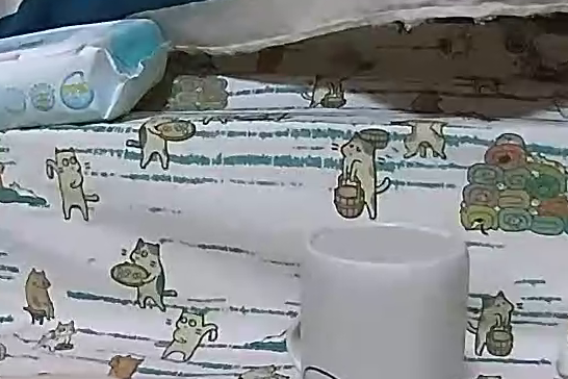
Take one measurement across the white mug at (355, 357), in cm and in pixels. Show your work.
Real size ≈ 7.7 cm
Edge pixels: (294, 355), (464, 362)
Size in pixels = √((464 − 294)² + (362 − 355)²) = 170 px
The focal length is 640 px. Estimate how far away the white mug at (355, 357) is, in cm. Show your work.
Distance from the camera = focal length × real size / size in pixels = 640 × 7.7 / 170 = 29.0 cm
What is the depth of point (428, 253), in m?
0.27
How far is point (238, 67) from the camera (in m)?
0.52
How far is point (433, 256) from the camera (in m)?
0.26
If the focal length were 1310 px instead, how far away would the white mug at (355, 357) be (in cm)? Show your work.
Distance from the camera = focal length × real size / size in pixels = 1310 × 7.7 / 170 = 59.3 cm
